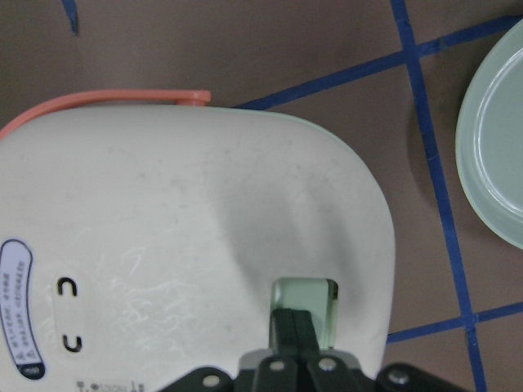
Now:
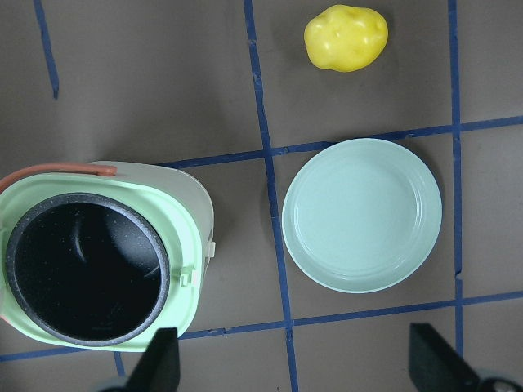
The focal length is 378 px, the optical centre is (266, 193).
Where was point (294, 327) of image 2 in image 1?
[479, 325]
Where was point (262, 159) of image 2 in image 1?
[404, 66]
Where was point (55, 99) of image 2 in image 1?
[75, 32]
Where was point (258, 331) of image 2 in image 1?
[423, 337]
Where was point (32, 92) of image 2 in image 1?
[41, 31]
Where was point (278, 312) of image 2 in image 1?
[451, 304]
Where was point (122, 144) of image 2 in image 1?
[182, 84]
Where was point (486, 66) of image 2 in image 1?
out of view
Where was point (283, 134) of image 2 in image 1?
[434, 17]
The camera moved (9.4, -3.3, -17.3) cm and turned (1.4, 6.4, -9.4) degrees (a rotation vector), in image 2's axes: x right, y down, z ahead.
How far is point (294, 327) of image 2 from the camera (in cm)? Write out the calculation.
In image 1: (479, 325)
Lens distortion: small
With the camera's turn undone = (479, 325) rotated by (-1.4, -6.4, 9.4) degrees = (405, 357)
Disparity in x = 405 - 294 = 111 px
Pixels from centre = 405 - 266 = 139 px
Depth = (focal length × move right - pixels from centre × move ahead) / disparity = (378 × 9.4 - 139 × (-17.3)) / 111 = (3553.2 - (-2404.7)) / 111 = 5957.9 / 111 = 53.7 cm
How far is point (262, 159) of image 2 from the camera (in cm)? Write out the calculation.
In image 1: (404, 66)
Lens distortion: small
With the camera's turn undone = (404, 66) rotated by (-1.4, -6.4, 9.4) degrees = (374, 100)
Disparity in x = 374 - 262 = 112 px
Pixels from centre = 374 - 266 = 108 px
Depth = (focal length × move right - pixels from centre × move ahead) / disparity = (378 × 9.4 - 108 × (-17.3)) / 112 = (3553.2 - (-1868.4)) / 112 = 5421.6 / 112 = 48.4 cm
